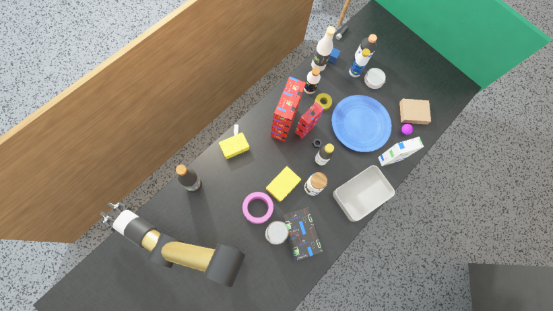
Question: So how far is the bottle at 312,81 from the sponge at 234,146?
a) 1.3ft b) 2.5ft c) 4.8ft
Answer: a

Question: So how far is the can at 374,78 from the spot at 236,116?
a) 13.8ft b) 6.5ft c) 3.0ft d) 29.4ft
Answer: c

Question: So how far is the spot at 78,86 from the spot at 290,120?
a) 3.9ft b) 2.1ft c) 7.0ft
Answer: b

